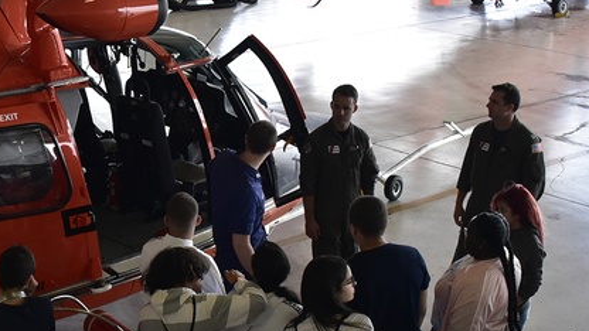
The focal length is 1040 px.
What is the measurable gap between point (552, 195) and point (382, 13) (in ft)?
31.8

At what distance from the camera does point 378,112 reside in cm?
1227

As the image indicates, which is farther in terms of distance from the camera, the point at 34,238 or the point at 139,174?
the point at 139,174

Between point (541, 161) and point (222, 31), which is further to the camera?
point (222, 31)

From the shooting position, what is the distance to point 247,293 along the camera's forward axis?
14.2 ft

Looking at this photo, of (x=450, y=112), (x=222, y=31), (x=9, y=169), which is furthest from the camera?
(x=222, y=31)

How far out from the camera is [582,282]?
7.85 m

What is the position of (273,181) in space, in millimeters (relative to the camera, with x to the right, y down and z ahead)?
(-152, 116, 7456)

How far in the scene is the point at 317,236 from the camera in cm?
671

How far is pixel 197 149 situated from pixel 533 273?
305 centimetres

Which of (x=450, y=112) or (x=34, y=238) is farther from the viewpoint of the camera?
(x=450, y=112)

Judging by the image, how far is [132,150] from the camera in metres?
7.35

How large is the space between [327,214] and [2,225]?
214 cm

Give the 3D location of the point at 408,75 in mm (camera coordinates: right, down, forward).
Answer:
(1490, -1192, 14074)

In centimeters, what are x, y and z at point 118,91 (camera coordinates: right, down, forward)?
(-140, -59, 815)

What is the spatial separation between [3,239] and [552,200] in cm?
566

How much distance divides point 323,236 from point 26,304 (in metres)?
2.71

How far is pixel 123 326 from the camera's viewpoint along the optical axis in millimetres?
6511

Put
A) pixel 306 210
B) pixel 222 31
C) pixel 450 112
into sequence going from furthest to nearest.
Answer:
pixel 222 31, pixel 450 112, pixel 306 210

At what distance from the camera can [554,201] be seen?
9560 mm

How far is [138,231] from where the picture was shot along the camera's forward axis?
7.10m

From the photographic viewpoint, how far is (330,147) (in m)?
6.58

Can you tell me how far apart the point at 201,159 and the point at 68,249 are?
2.01 metres
